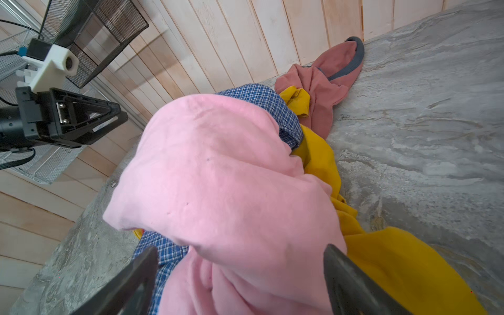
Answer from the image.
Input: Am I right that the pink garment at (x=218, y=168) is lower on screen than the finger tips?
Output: no
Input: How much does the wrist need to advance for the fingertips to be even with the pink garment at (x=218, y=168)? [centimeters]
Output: 3.2 centimeters
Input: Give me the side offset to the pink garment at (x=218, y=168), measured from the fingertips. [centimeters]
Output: left by 1.2 centimeters
